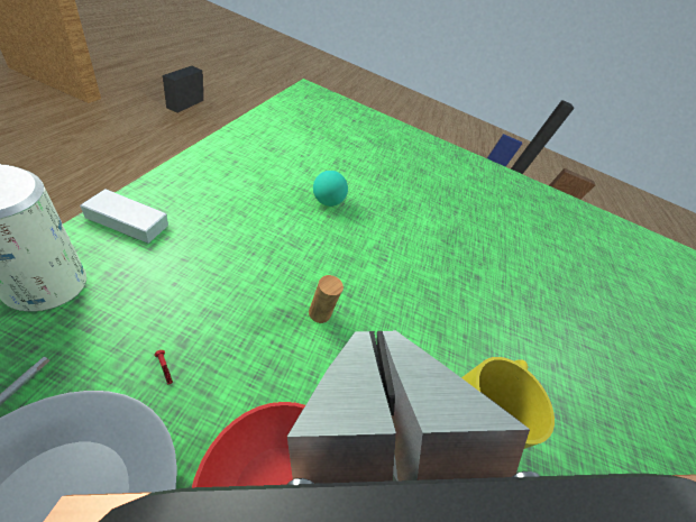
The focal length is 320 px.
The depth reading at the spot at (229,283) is 0.39 meters.
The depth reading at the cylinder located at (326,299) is 0.35 meters.
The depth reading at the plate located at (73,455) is 0.24 meters.
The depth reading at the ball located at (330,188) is 0.50 meters.
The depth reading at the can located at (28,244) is 0.26 meters.
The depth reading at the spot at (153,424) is 0.26 meters.
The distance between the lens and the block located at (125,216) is 0.38 meters.
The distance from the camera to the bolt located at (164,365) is 0.30 meters.
